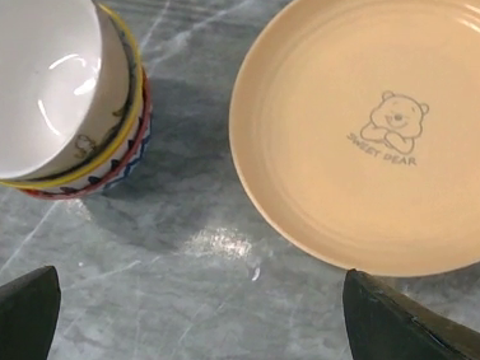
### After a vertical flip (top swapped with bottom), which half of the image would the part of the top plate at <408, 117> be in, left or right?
right

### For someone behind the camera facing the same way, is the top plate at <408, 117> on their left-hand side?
no

